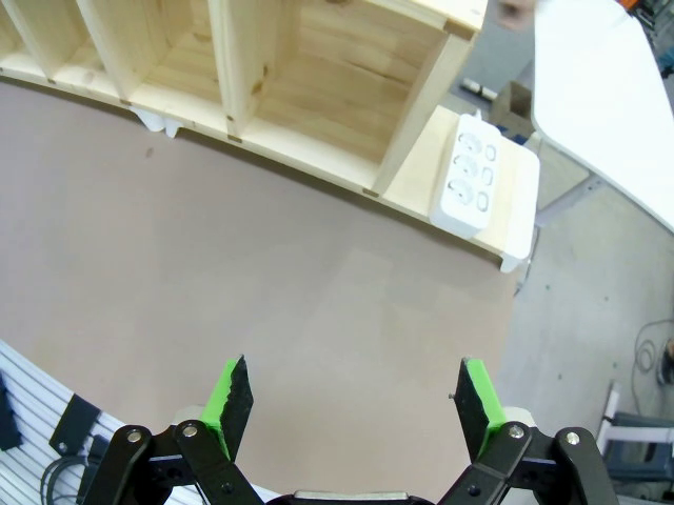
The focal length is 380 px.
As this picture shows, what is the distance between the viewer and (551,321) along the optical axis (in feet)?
4.986

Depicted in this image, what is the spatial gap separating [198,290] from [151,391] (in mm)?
147

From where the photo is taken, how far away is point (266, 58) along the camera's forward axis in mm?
420

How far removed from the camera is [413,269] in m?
0.526

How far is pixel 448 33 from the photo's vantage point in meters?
0.225

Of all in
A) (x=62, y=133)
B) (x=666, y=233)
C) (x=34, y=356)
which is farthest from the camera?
(x=666, y=233)

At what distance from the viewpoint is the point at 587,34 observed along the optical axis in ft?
2.806

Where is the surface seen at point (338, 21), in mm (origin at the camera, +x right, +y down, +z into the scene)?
(1, -321, 441)

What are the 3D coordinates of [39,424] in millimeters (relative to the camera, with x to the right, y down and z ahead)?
(-413, 226, 374)

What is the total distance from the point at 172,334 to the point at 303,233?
221 mm

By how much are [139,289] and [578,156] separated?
84.5 cm

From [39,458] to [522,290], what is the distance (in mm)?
1704

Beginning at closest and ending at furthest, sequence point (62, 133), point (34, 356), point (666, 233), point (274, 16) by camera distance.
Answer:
point (274, 16) < point (34, 356) < point (62, 133) < point (666, 233)

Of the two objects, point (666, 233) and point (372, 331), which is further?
point (666, 233)

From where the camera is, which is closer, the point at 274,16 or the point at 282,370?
the point at 274,16

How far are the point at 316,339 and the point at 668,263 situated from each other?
2570 mm

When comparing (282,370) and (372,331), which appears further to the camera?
(372,331)

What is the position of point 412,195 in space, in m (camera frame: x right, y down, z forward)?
(0.099, -0.088, 0.497)

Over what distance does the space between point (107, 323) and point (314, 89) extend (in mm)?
428

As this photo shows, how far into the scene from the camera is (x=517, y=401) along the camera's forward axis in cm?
139.7

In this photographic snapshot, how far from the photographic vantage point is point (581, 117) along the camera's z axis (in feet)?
2.335

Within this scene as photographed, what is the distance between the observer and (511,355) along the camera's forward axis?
1446 millimetres

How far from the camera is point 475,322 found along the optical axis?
519mm
